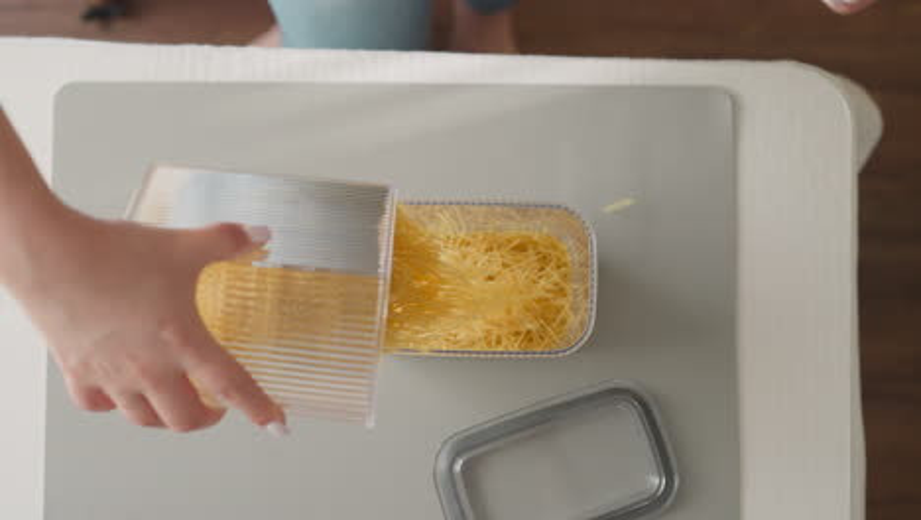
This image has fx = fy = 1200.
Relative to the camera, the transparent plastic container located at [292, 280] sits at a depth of 80.2 cm.
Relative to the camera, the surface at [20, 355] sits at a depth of 102.7 cm.
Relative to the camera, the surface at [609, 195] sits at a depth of 101.0 cm.
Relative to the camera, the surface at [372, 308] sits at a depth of 80.3 cm.
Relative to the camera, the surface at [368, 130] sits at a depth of 101.8 cm.
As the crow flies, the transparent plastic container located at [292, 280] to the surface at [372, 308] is 5.7 cm.
